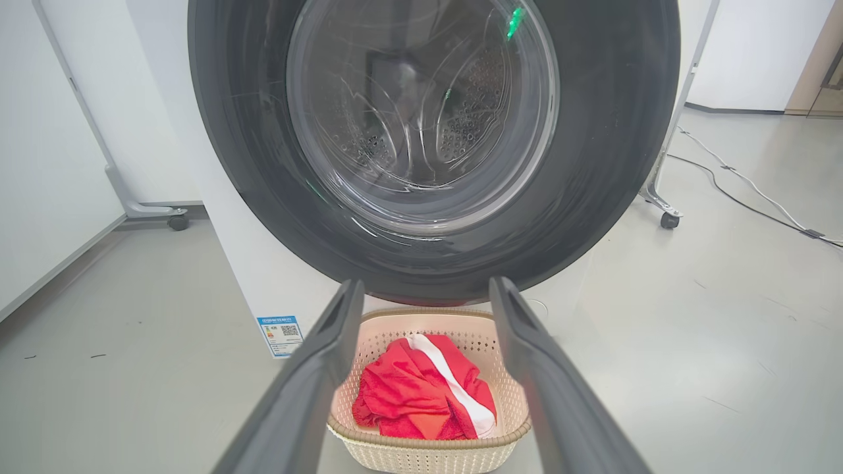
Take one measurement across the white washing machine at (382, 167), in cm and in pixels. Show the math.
Actual size ≈ 53.6 cm
Edge pixels: (189, 167), (651, 167)
Size in the image = 651 − 189 = 462 px
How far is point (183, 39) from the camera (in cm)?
34.3
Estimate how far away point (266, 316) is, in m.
0.555
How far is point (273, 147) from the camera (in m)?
0.398
